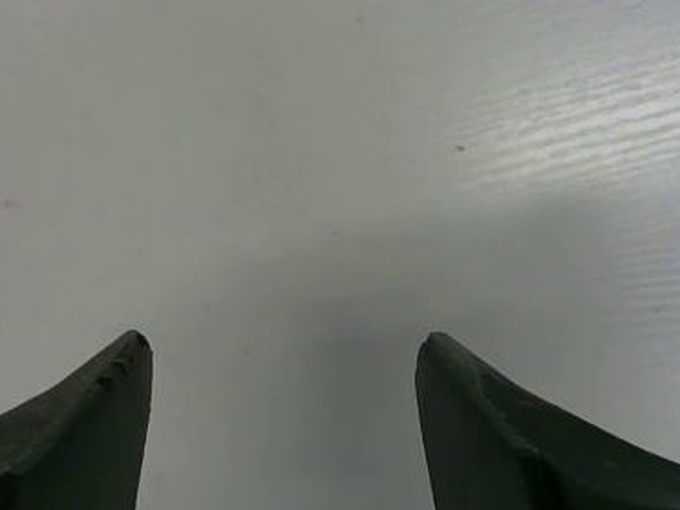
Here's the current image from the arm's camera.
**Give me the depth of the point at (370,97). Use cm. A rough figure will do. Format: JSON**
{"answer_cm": 27}

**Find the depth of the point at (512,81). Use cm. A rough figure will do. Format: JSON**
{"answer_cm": 25}

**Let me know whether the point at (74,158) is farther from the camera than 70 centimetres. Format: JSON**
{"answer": false}

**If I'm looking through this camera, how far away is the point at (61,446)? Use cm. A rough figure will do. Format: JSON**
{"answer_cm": 9}

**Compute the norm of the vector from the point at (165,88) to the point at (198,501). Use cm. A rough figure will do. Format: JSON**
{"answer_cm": 17}

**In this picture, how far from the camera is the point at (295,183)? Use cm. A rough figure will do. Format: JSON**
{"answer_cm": 28}

